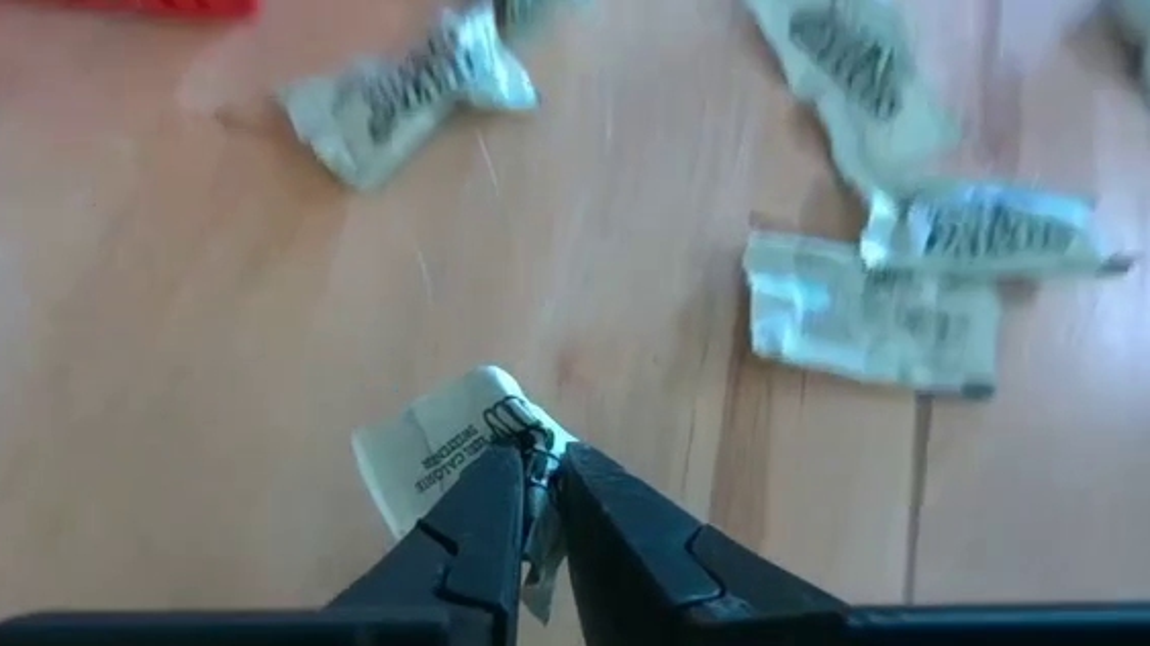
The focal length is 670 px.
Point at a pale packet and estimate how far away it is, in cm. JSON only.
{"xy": [838, 39], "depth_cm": 16.1}
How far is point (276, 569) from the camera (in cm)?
12.3
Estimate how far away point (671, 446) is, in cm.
13.6
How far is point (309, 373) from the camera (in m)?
0.13
